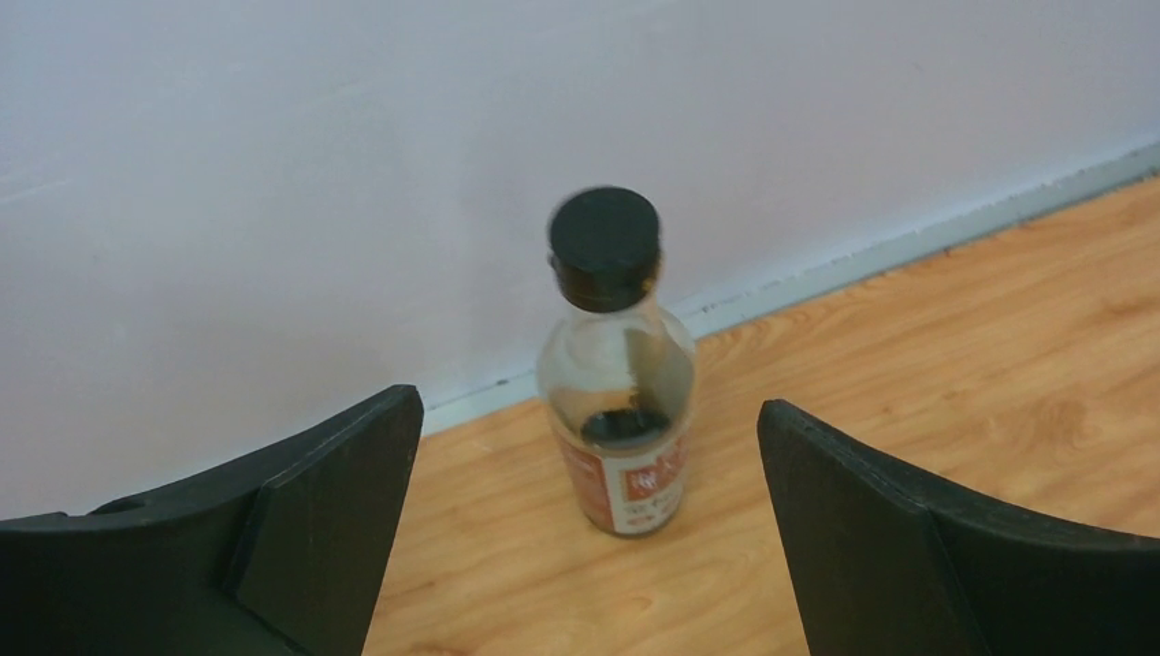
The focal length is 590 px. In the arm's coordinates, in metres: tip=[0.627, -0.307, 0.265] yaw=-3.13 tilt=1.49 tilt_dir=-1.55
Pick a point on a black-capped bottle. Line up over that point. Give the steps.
Black-capped bottle: at (617, 358)
Where the gripper would land: (629, 601)
Offset right in the picture ≈ 0.005 m (as if seen from straight overhead; perspective puts the point's pixel left of the landing spot)
Offset up in the picture ≈ 0.040 m
Picture right, in the arm's axes = (cos(yaw), sin(yaw)) = (cos(-3.13), sin(-3.13)) = (-1.000, -0.012)
Picture up, in the arm's axes = (-sin(yaw), cos(yaw)) = (0.012, -1.000)
Move = offset right · picture right + offset up · picture up = 0.005 · (-1.000, -0.012) + 0.040 · (0.012, -1.000) = (-0.005, -0.040) m
New position = tip + move = (0.627, -0.307) + (-0.005, -0.040) = (0.622, -0.347) m
Length of the move = √((-0.005)² + (-0.040)²) = 0.040 m
Lined up before the move (within 0.02 m)? 0.040 ≥ 0.02, so no
